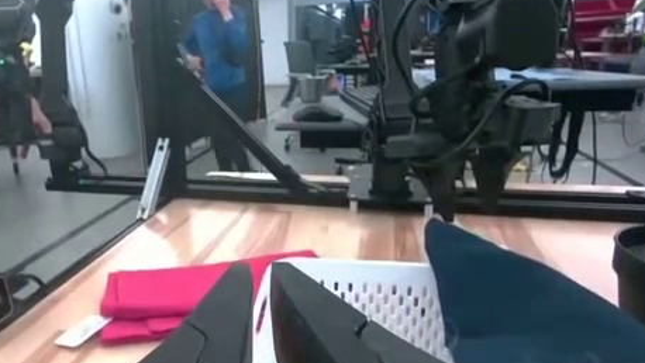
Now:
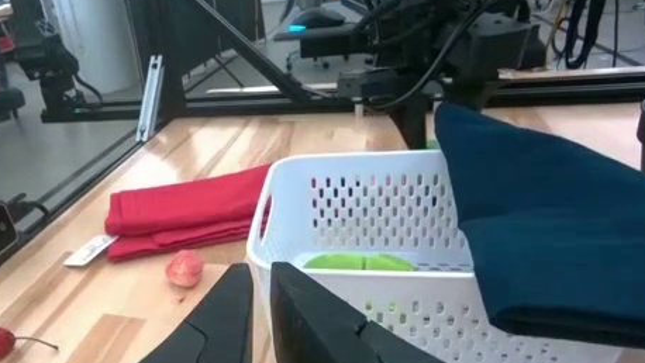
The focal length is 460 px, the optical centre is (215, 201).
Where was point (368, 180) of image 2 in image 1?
[360, 287]
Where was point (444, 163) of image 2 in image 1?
[432, 277]
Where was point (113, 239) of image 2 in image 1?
[106, 321]
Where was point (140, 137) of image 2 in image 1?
[140, 214]
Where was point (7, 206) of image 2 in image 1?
[6, 278]
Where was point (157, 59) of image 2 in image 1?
[164, 142]
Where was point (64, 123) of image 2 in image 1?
[66, 191]
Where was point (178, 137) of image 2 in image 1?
[177, 217]
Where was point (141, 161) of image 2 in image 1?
[140, 239]
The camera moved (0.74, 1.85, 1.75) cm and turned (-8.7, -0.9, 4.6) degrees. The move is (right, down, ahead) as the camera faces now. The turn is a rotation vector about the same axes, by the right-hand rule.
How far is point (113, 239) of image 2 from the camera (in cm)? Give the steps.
In image 1: (106, 321)
Lens distortion: small
With the camera's turn undone = (106, 321) rotated by (8.7, 0.9, -4.6) degrees = (123, 256)
Shift in y = 256 - 239 = 17 px
Pixels from centre = 256 - 201 = 55 px
Depth = (focal length * move down - pixels from centre * move ahead) / shift = (460 * 1.85 - 55 * 1.75) / 17 = (851 - 96.25) / 17 = 754.75 / 17 = 44.4 cm
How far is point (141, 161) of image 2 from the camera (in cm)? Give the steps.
In image 1: (140, 239)
Lens distortion: small
With the camera's turn undone = (140, 239) rotated by (8.7, 0.9, -4.6) degrees = (148, 175)
Shift in y = 175 - 161 = 14 px
Pixels from centre = 175 - 201 = -26 px
Depth = (focal length * move down - pixels from centre * move ahead) / shift = (460 * 1.85 - (-26) * 1.75) / 14 = (851 - (-45.5)) / 14 = 896.5 / 14 = 64.0 cm
